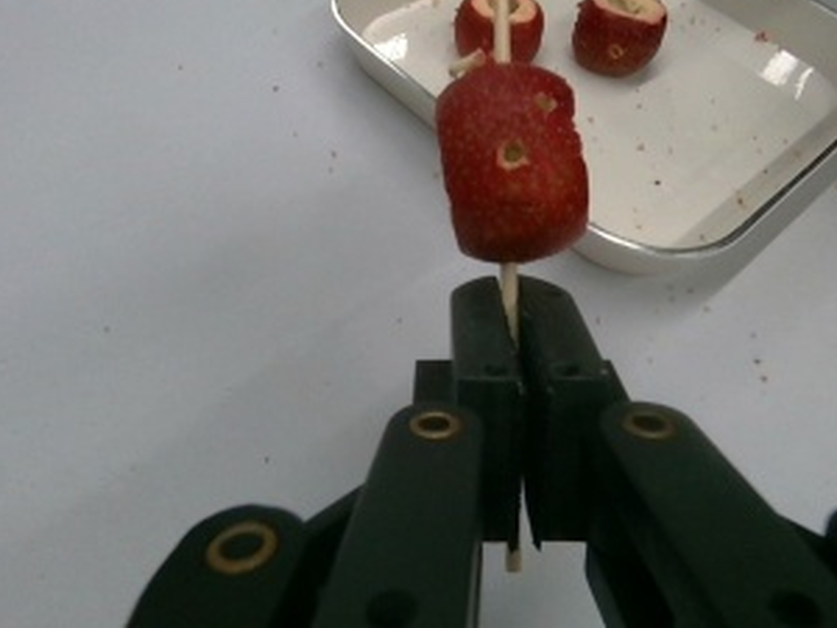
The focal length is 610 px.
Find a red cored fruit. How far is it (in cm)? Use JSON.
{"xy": [511, 146], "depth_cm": 8.2}
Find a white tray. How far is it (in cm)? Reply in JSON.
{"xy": [721, 140], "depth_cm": 19.5}
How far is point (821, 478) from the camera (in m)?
0.138
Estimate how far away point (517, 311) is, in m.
0.093
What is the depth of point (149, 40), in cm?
20.0
